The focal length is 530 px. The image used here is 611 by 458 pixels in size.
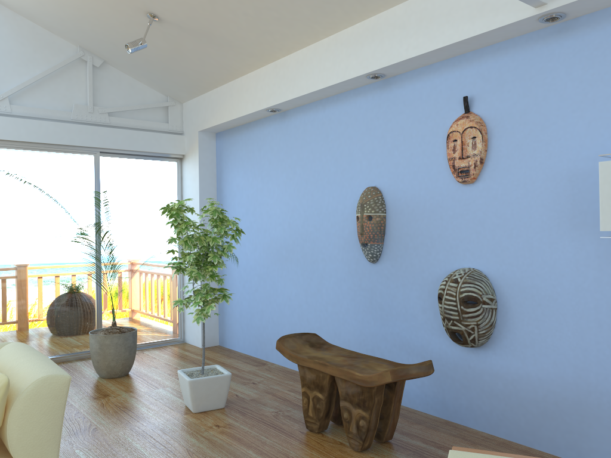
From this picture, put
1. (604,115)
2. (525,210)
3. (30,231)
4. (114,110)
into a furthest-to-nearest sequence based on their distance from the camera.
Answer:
(114,110) > (30,231) > (525,210) > (604,115)

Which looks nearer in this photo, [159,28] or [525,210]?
[525,210]

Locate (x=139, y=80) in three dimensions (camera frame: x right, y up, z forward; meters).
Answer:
(-1.69, 1.51, 5.39)

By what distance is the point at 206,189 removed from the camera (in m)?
5.42

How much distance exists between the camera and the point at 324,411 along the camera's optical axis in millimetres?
3008

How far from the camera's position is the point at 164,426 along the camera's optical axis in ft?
10.5

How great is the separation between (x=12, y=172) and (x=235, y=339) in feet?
8.32

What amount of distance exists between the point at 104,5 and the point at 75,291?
255cm

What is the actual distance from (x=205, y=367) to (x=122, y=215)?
2259 millimetres

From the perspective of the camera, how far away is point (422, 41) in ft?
10.2

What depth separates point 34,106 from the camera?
481 cm

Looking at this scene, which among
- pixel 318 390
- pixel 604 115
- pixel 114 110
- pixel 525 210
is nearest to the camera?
pixel 604 115

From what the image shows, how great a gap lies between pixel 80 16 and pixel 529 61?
11.9 feet

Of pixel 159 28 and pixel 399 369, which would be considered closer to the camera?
pixel 399 369

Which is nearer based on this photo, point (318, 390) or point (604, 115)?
point (604, 115)

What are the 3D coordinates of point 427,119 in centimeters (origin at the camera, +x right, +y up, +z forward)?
(77, 69, 333)

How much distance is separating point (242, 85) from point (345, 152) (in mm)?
1337

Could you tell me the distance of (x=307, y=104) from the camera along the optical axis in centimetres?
428

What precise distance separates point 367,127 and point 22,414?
8.95 feet

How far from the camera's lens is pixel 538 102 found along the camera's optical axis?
2.76m

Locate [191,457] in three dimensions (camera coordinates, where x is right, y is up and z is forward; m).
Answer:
(-0.59, -1.19, 2.75)

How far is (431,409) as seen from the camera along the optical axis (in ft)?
10.9

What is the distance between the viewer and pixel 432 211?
330cm
